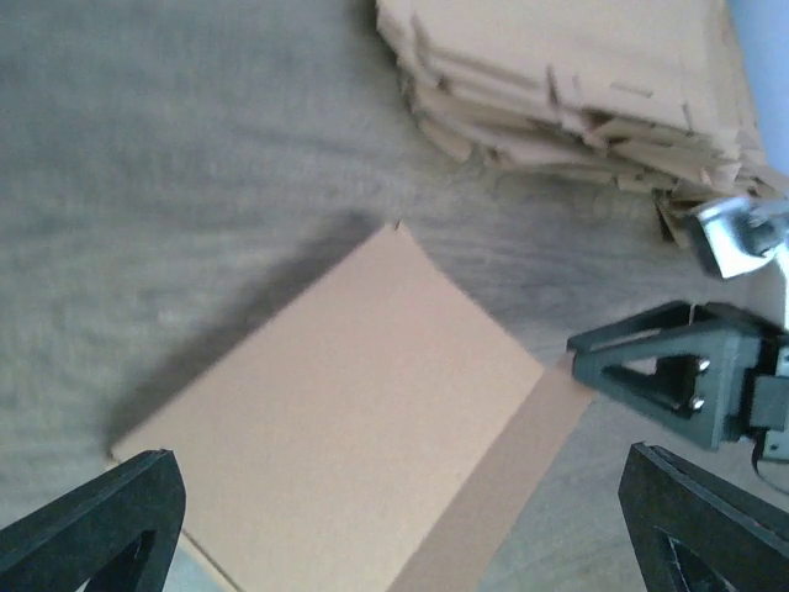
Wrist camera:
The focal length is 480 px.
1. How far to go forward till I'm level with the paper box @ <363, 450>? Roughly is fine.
Roughly 12 centimeters
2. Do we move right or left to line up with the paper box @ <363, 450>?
Left
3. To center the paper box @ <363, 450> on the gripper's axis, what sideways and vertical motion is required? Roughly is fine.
2 centimeters to the left, 10 centimeters down
